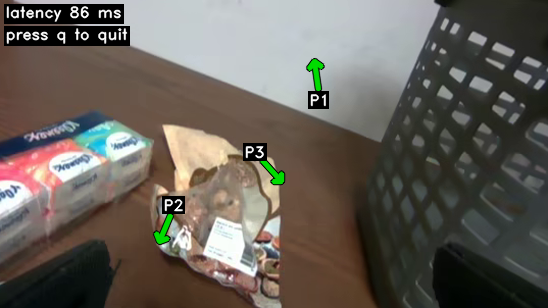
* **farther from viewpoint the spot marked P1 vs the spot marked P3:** the spot marked P1
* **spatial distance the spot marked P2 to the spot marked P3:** 19.5cm
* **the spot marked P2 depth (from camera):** 26.4cm
